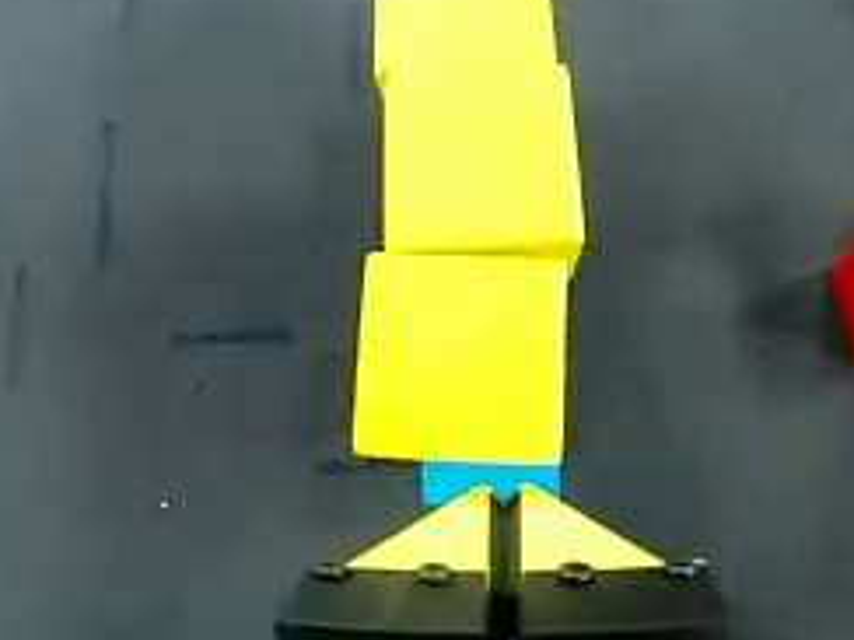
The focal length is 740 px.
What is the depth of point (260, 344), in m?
0.194
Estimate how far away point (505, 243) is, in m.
0.109
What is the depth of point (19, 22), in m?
0.230
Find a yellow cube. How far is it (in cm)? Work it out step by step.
Pixel: (456, 382)
Edges: (360, 355), (566, 362)
Apparent span = sqrt((566 - 360)^2 + (362 - 355)^2) = 206 px
Actual span: about 3.0 cm
Depth = focal length * actual span / apparent span = 740 * 3.0 / 206 = 10.8 cm
